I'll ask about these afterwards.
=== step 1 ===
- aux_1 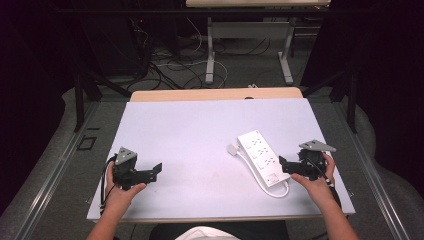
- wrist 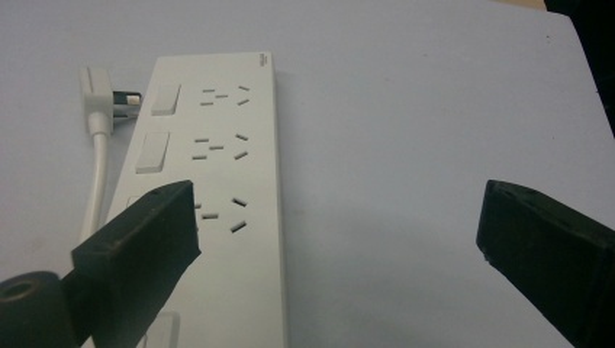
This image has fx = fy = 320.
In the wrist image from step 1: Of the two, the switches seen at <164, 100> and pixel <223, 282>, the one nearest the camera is pixel <223, 282>.
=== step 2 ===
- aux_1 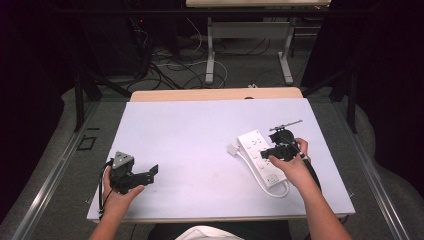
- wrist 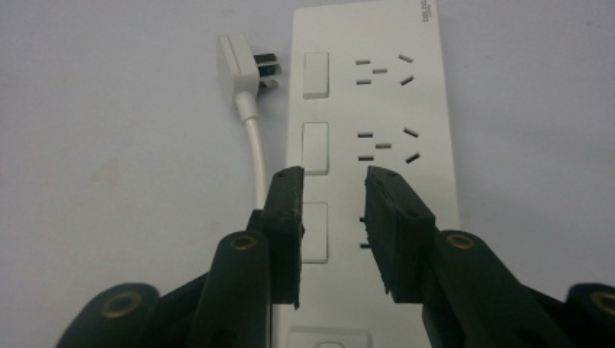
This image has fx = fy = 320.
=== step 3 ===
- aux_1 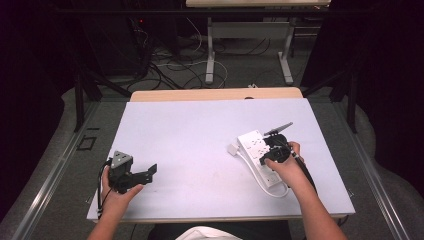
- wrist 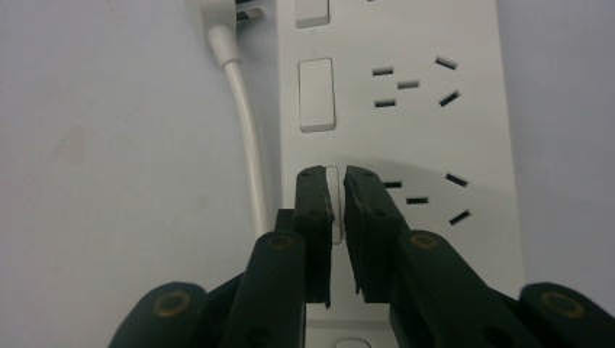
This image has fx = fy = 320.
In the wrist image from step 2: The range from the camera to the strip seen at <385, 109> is 17 cm.
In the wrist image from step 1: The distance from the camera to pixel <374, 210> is 19 cm.
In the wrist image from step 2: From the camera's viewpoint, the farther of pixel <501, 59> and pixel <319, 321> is pixel <501, 59>.
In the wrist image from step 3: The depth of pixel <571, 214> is 13 cm.
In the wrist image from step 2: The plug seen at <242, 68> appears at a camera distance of 18 cm.
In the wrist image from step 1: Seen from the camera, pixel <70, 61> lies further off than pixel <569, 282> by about 20 cm.
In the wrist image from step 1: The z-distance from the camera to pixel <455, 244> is 18 cm.
